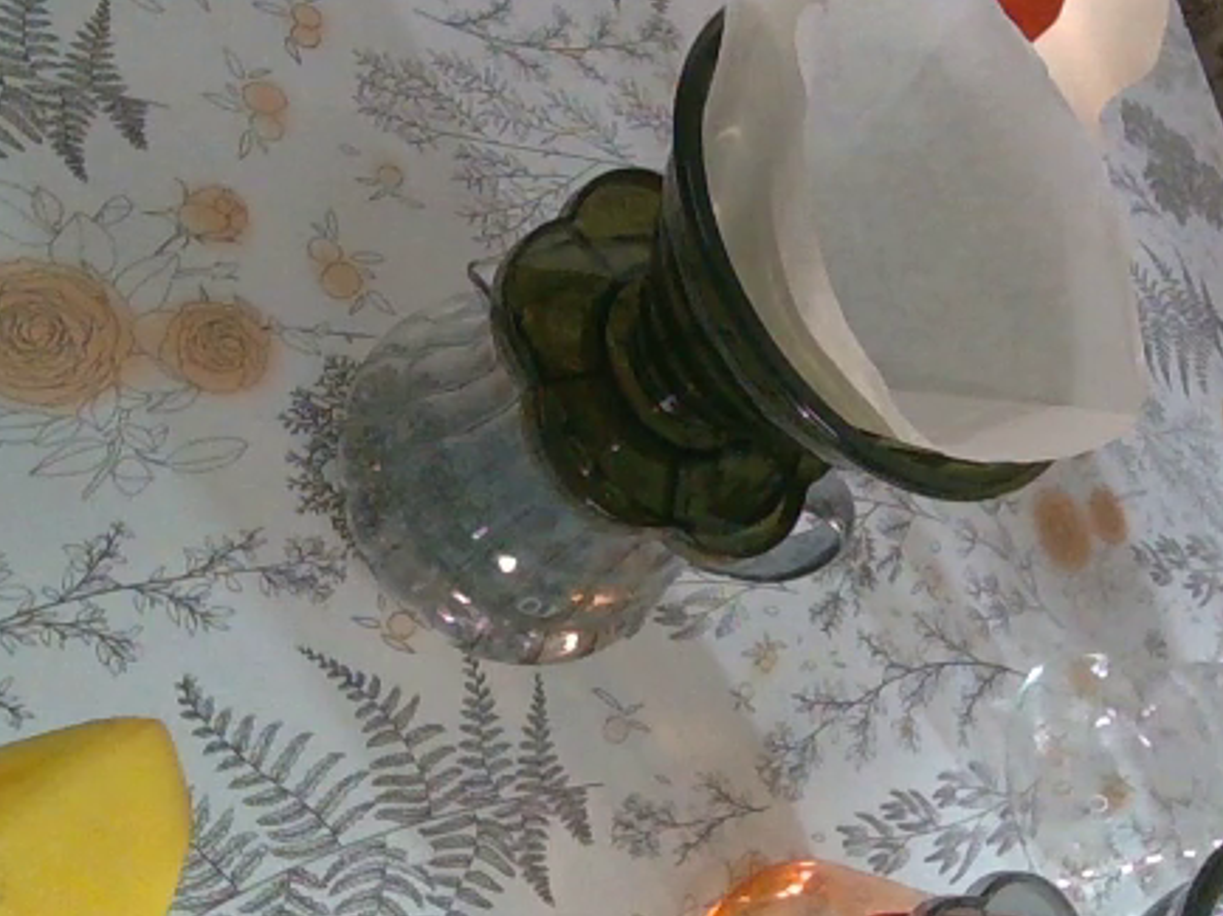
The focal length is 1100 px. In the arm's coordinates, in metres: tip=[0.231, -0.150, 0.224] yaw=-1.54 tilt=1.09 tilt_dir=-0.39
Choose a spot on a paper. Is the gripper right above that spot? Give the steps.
Paper: pixel (922, 190)
Going straight down, the gripper lands at: (145, 878)
Error right in the picture ≈ 0.094 m
Error up in the picture ≈ 0.132 m
Picture right, in the arm's axes = (cos(yaw), sin(yaw)) = (cos(-1.54), sin(-1.54)) = (0.031, -1.000)
Picture up, in the arm's axes = (-sin(yaw), cos(yaw)) = (1.000, 0.031)
Move = error right * picture right + error up * picture up = 0.094 * (0.031, -1.000) + 0.132 * (1.000, 0.031) = (0.135, -0.090) m
New position = tip + move = (0.231, -0.150) + (0.135, -0.090) = (0.366, -0.240) m
Length of the move = sqrt(0.135^2 + (-0.090)^2) = 0.162 m
Lined up (within 0.02 m)? 0.162 >= 0.02, so no
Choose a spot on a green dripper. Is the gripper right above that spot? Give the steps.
Green dripper: pixel (725, 359)
Going straight down, the gripper lands at: (145, 878)
Error right in the picture ≈ 0.043 m
Error up in the picture ≈ 0.078 m
Picture right, in the arm's axes = (cos(yaw), sin(yaw)) = (cos(-1.54), sin(-1.54)) = (0.031, -1.000)
Picture up, in the arm's axes = (-sin(yaw), cos(yaw)) = (1.000, 0.031)
Move = error right * picture right + error up * picture up = 0.043 * (0.031, -1.000) + 0.078 * (1.000, 0.031) = (0.079, -0.041) m
New position = tip + move = (0.231, -0.150) + (0.079, -0.041) = (0.310, -0.191) m
Length of the move = sqrt(0.079^2 + (-0.041)^2) = 0.089 m
Lined up (within 0.02 m)? 0.089 >= 0.02, so no
